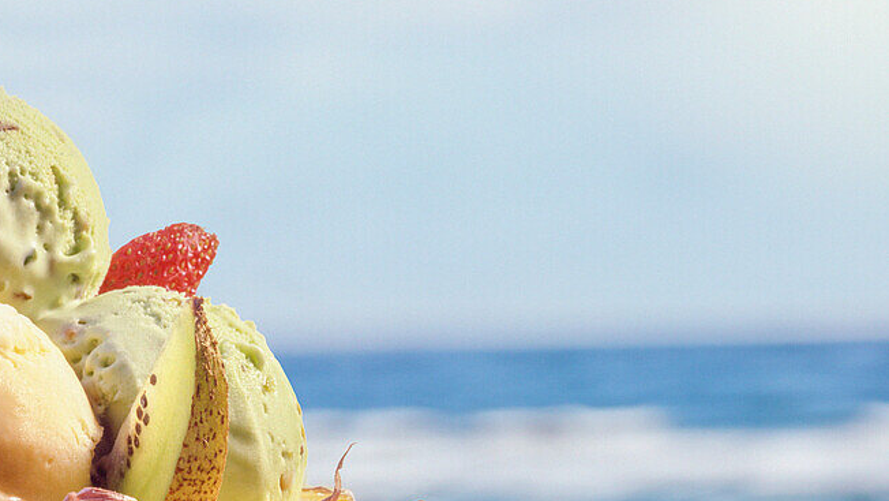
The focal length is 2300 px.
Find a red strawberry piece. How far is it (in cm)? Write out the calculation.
Pixel: (162, 260)
Edge pixels: (107, 273), (218, 246)
Size in the image = sqrt((218 - 107)^2 + (273 - 246)^2) = 114 px
True size: about 2.0 cm
Distance from the camera = focal length * true size / size in the image = 2300 * 2.0 / 114 = 40.4 cm
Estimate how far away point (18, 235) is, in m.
0.383
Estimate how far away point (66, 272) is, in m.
0.388
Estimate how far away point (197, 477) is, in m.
0.353
